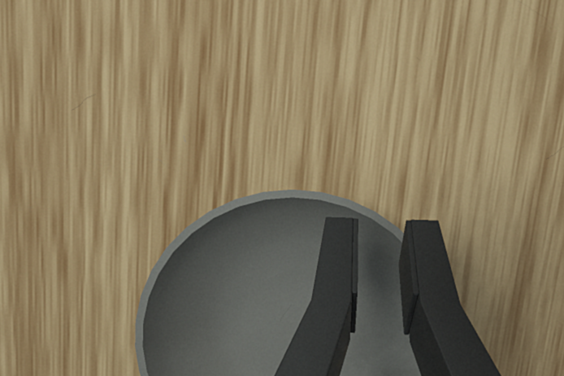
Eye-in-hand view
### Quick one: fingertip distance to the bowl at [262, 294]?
approx. 0.076m

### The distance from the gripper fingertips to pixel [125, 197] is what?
approx. 0.119m

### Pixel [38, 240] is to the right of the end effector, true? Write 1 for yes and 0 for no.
0

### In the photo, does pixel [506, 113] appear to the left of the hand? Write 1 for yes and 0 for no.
0

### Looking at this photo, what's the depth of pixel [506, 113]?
approx. 0.183m

